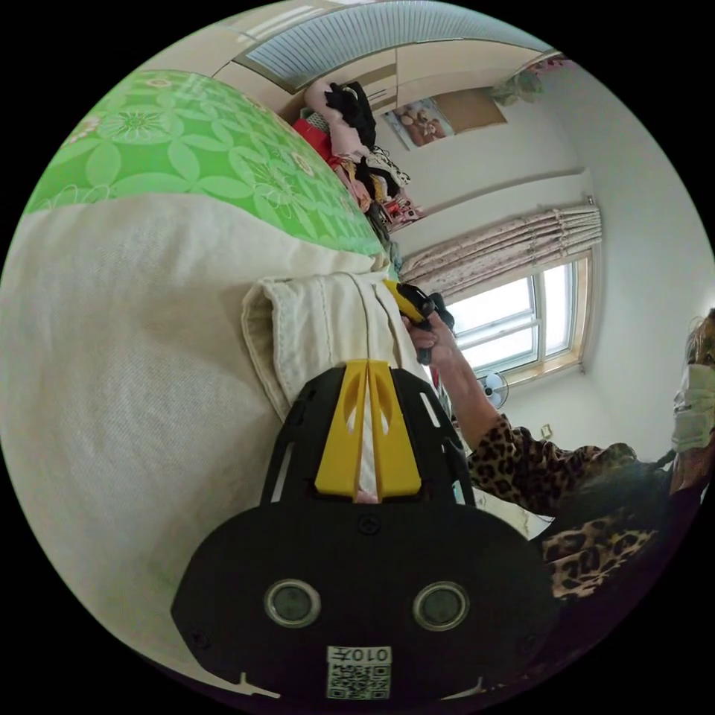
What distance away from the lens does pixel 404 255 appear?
178.2 cm

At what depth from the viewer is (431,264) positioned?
1.678 meters

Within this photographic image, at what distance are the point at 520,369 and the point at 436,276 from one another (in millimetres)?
2226

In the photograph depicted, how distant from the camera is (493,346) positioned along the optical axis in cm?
264.7

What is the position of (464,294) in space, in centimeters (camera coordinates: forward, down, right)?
(183.7, -67.9, 102.8)

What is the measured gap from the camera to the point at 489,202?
4.216ft

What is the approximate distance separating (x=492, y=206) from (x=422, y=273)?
0.940 m

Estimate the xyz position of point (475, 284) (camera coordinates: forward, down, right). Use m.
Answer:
(1.730, -0.759, 1.105)

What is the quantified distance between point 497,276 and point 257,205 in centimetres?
214.4

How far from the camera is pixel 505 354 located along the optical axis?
270.8 cm

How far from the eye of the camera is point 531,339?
2.442 metres

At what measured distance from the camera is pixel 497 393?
2151mm

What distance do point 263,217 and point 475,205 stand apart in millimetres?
2047

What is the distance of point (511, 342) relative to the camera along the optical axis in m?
2.532

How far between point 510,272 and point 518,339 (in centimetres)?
135.0

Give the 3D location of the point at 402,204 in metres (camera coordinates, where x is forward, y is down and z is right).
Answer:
(1.515, -1.410, 0.382)

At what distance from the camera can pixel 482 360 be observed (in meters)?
2.842

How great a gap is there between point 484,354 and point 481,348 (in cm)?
13.2
